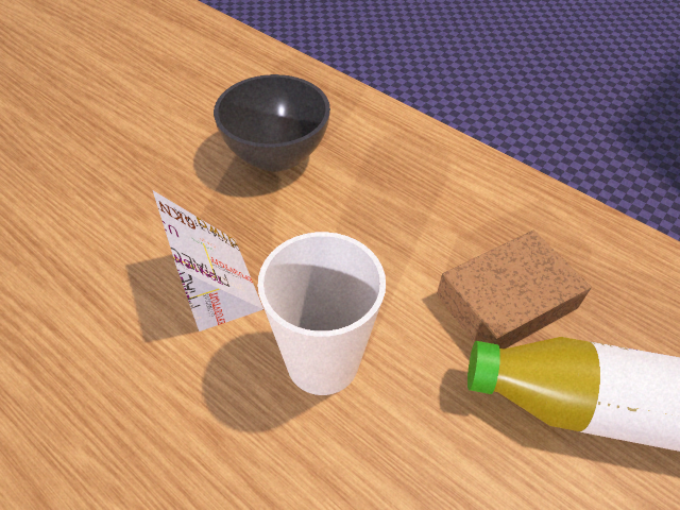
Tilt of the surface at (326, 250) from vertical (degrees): 7
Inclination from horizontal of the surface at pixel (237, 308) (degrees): 90
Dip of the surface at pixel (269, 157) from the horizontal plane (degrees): 74
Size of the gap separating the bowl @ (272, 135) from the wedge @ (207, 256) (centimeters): 6.4
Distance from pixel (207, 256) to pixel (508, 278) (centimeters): 20.2
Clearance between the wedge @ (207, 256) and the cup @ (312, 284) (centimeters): 3.4
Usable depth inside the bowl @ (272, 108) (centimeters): 4.8
